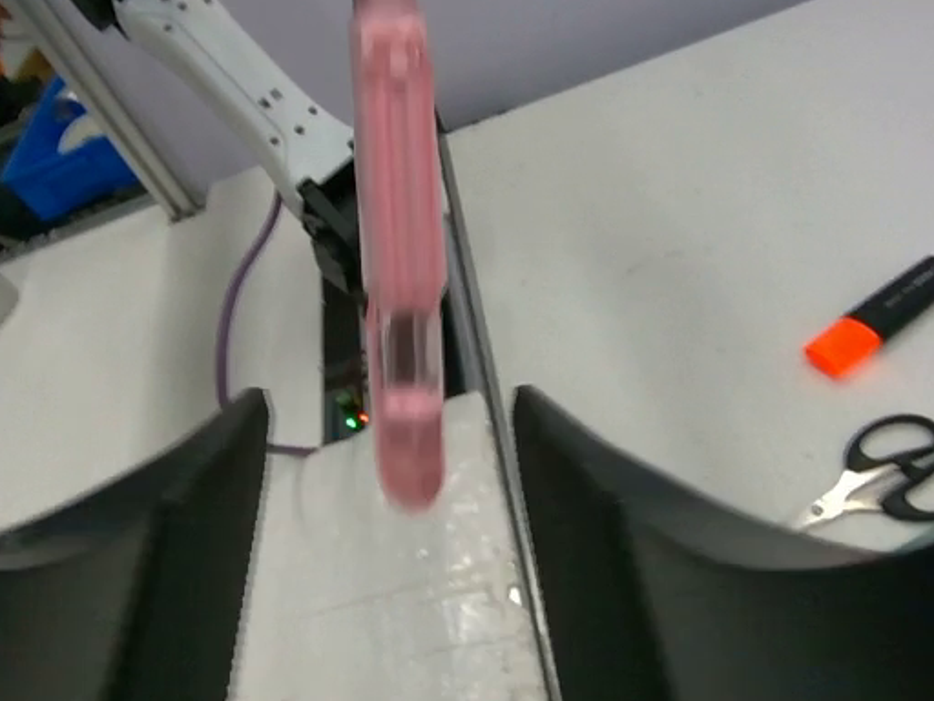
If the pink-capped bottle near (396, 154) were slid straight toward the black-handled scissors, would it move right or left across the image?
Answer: Right.
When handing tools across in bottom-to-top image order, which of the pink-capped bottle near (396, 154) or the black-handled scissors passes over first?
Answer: The black-handled scissors.
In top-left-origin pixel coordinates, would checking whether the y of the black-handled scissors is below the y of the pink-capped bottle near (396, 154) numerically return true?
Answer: No.
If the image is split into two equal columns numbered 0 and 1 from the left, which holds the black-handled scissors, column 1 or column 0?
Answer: Column 1.
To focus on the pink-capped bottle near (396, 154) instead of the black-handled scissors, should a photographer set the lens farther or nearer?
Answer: Nearer.
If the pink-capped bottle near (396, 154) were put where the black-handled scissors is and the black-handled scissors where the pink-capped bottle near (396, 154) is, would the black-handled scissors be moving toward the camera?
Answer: Yes.
